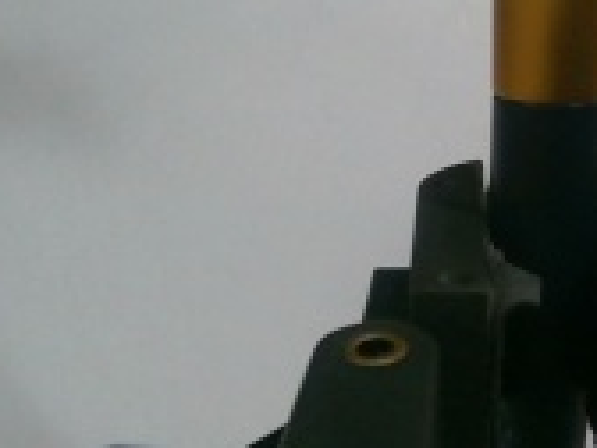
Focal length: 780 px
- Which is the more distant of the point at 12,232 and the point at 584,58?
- I think the point at 12,232.
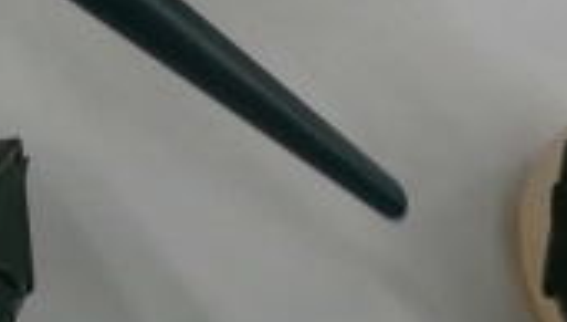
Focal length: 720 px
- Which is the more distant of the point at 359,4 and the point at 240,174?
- I think the point at 359,4.
